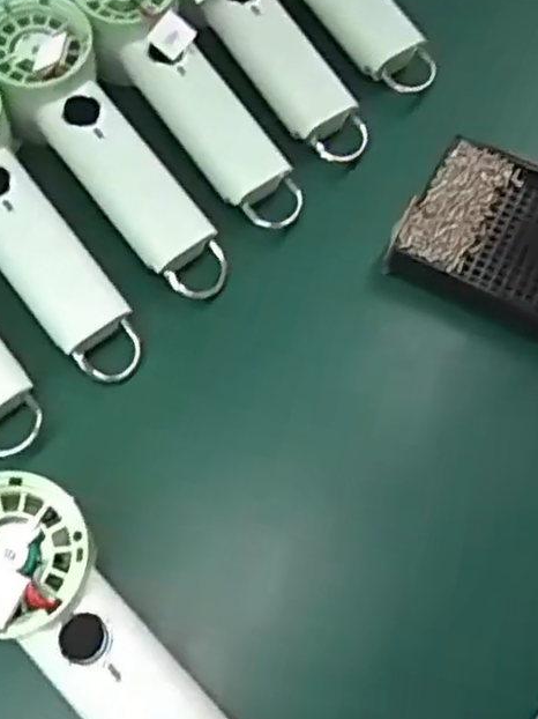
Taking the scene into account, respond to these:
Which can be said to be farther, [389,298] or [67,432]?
[389,298]

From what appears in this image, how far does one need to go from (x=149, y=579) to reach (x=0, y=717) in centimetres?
9.3

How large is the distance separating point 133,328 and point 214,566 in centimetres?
12.9

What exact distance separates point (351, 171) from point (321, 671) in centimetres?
27.3

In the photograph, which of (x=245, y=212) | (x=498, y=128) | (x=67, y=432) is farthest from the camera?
(x=498, y=128)

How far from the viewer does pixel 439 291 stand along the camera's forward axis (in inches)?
17.05

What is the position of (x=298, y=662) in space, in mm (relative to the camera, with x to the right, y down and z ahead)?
(14, 153, 413)

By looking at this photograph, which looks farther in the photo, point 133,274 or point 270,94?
point 270,94

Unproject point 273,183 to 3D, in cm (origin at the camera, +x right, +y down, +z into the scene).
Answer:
(0.2, -9.9, 44.6)

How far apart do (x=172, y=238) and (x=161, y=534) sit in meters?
0.15

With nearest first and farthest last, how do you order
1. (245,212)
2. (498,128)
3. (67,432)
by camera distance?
(67,432) → (245,212) → (498,128)

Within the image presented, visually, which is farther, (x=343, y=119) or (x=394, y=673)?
(x=343, y=119)

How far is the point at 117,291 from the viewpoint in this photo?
415 millimetres

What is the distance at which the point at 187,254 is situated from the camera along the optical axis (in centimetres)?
42.4

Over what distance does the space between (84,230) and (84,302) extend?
41 millimetres

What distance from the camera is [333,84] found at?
0.46 m

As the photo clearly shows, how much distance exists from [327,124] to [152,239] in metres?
0.12

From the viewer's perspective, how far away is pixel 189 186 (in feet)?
1.44

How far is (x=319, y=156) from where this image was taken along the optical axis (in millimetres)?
462

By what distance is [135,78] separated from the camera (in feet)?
1.51

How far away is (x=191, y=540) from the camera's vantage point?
411 mm

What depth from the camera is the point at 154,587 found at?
403mm

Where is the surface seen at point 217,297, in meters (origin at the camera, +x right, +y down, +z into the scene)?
(-0.028, -0.034, 0.431)
